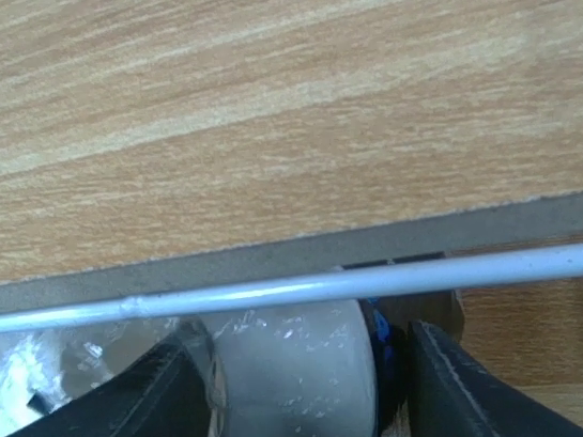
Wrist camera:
**From where this photo was taken, how far away is the top board at (114, 87) (cm)? A rough figure will do. Return JSON.**
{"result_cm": 11}

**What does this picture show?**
A close-up of a light wood-grain board with a pale rod running along its edge, and below it a grey rounded object between dark gripper fingers.

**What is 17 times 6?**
It's 102.

**Which has the larger distance to the camera, the spot at (167, 361) or the spot at (107, 217)? Return JSON.**
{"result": "spot at (167, 361)"}

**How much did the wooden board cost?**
The photo can't show what the board cost.

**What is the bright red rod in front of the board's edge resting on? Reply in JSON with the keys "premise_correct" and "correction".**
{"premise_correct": false, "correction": "The rod is pale bluish-white, not bright red."}

